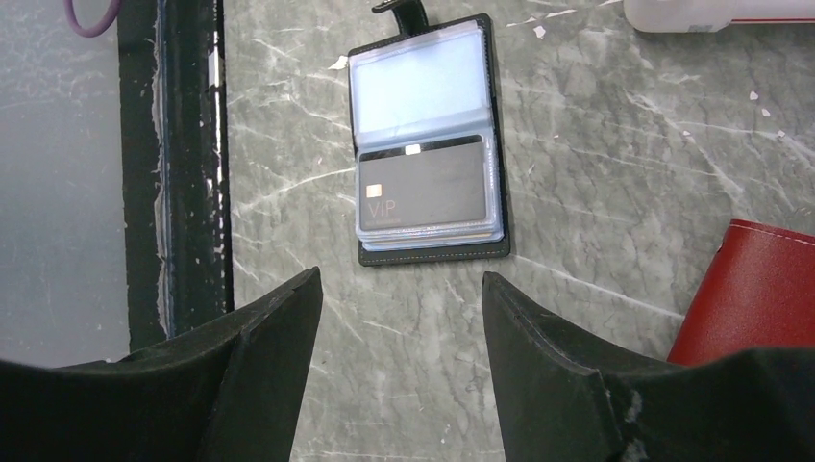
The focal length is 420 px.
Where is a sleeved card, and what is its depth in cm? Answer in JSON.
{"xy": [421, 192], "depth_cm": 26.8}
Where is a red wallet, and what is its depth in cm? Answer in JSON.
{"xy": [759, 289], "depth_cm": 19.8}
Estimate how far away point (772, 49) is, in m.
0.218
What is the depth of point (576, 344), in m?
0.081
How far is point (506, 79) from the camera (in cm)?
26.7
